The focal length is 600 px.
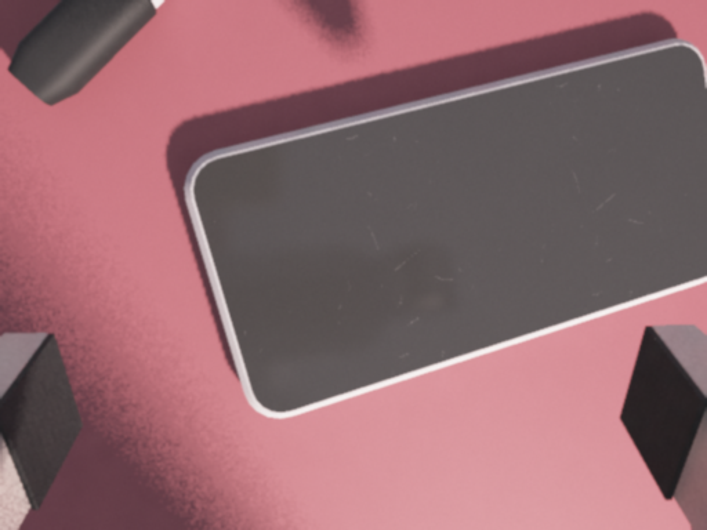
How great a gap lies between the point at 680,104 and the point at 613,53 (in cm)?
2.4

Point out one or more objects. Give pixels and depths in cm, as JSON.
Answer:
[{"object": "plug", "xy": [76, 44], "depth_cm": 12.6}, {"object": "phone", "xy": [454, 222], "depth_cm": 15.5}]

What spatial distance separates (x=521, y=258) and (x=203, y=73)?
9.4 centimetres

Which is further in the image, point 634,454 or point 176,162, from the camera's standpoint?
point 634,454

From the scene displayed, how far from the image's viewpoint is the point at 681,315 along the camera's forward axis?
0.183 m

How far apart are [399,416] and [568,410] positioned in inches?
2.08

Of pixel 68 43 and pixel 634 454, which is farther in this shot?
pixel 634 454

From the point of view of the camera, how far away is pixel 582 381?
0.179 meters

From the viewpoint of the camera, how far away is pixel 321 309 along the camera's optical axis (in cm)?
15.1

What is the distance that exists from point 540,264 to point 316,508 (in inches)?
3.62

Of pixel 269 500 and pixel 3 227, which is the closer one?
pixel 3 227

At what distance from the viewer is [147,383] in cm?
15.2

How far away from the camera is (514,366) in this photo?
0.174m

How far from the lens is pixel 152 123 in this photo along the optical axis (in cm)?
14.3

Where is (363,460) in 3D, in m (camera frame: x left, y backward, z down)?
(-0.003, -0.168, 0.055)

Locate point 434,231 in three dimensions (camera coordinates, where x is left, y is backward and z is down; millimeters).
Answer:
(-21, -154, -9)

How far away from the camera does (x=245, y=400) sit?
0.158 m

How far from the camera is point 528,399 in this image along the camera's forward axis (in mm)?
176
